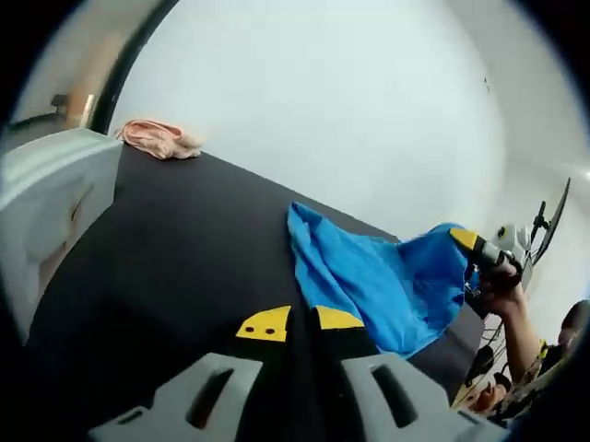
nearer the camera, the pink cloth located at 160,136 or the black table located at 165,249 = black table
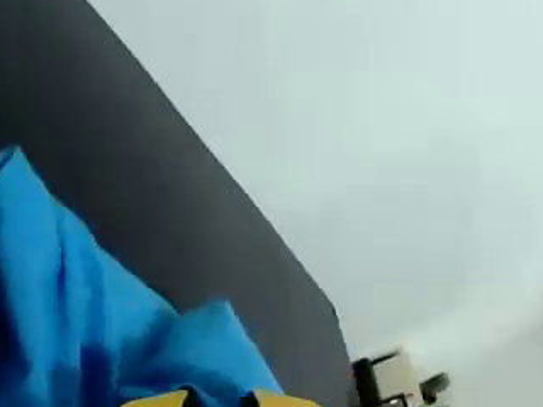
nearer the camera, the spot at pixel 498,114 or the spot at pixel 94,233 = spot at pixel 94,233
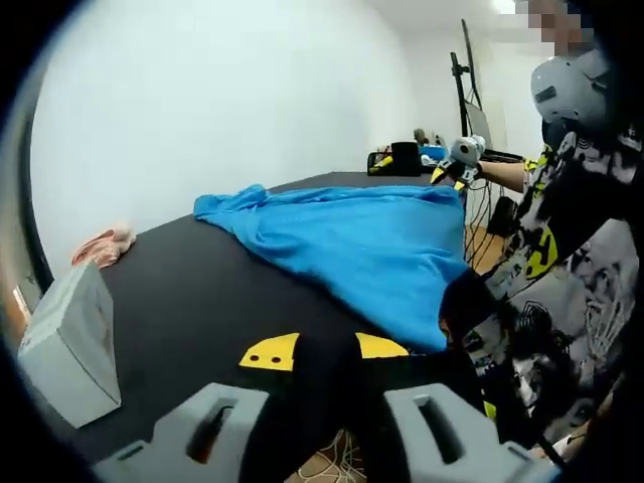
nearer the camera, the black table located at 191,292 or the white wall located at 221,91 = black table
